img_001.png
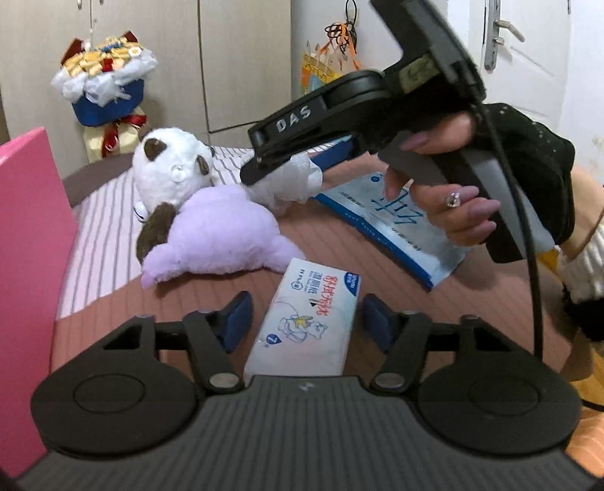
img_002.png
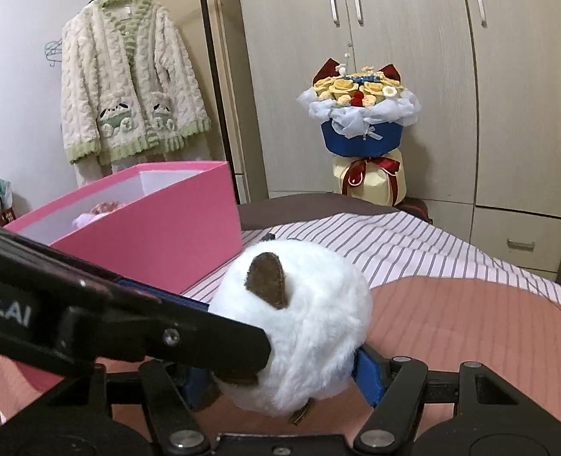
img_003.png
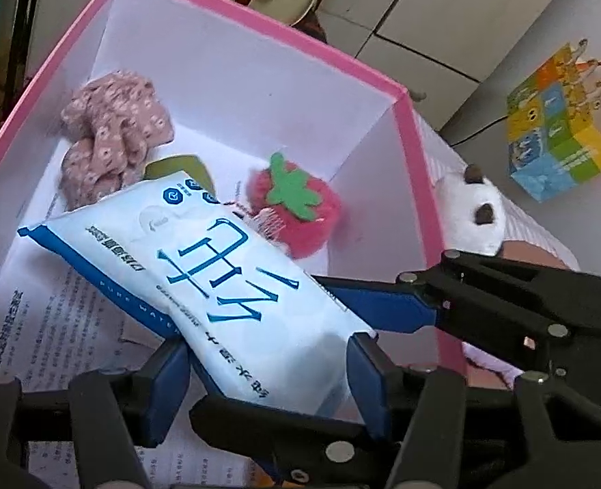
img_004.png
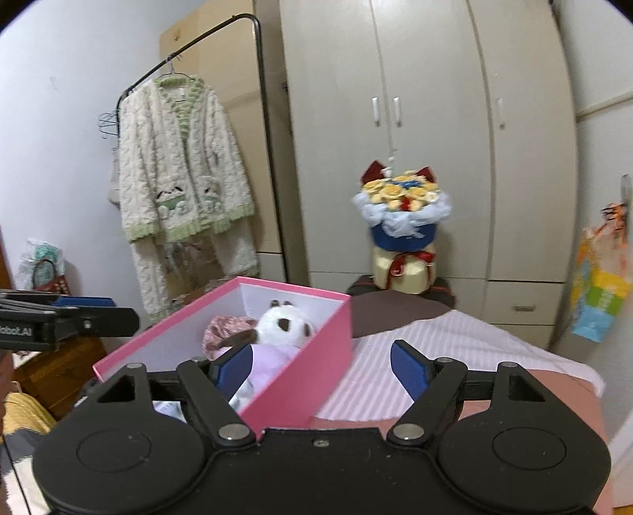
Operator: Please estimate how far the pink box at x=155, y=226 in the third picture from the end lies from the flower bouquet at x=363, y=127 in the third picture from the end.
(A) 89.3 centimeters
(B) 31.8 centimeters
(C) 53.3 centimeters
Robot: C
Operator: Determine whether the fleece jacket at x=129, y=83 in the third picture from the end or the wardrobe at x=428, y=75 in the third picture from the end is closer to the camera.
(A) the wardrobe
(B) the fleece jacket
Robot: A
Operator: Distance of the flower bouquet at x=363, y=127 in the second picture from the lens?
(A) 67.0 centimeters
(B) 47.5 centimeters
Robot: A
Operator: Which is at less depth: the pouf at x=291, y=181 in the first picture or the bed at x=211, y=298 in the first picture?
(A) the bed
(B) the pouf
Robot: A
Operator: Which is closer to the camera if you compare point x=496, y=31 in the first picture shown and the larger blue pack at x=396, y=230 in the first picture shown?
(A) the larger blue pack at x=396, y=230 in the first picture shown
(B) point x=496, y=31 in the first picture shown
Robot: A
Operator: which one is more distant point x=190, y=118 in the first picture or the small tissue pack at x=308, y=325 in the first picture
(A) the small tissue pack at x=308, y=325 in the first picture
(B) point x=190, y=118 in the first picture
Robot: B
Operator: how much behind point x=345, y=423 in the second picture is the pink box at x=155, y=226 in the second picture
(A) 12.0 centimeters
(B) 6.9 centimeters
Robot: A
